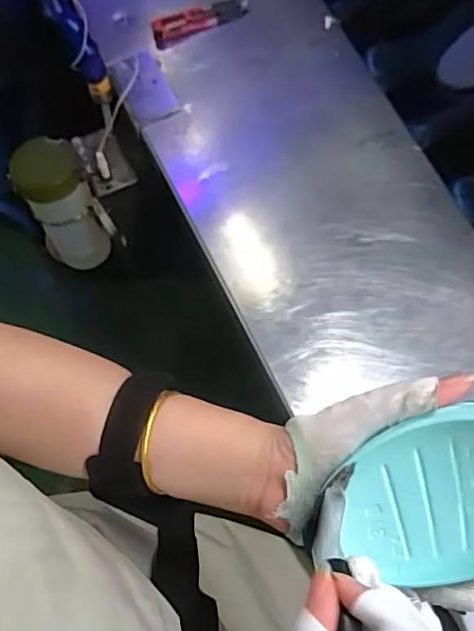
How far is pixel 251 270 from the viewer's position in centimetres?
57.0

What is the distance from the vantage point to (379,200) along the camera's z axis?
0.59 meters

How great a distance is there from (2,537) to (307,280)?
0.40 meters

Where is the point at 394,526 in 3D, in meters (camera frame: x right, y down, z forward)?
(0.084, 0.112, 0.280)

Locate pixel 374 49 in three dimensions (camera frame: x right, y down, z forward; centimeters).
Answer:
(15.0, -25.9, 72.6)

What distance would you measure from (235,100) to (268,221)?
14.0cm

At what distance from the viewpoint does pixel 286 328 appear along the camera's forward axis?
1.748ft

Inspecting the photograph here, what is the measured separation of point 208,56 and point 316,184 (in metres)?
0.19

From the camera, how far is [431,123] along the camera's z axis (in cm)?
69.7

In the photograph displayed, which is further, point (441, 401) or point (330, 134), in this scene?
point (330, 134)

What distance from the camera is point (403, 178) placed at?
603 mm

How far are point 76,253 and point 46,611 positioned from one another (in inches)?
23.32

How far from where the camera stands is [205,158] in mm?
636

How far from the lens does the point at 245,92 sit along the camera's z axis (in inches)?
26.32

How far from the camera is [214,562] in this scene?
0.44 m

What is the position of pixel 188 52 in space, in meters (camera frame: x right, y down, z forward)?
(-0.047, -0.243, 0.701)

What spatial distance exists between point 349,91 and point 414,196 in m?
0.13

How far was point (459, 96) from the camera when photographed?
72.4 cm

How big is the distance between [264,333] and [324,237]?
0.368 ft
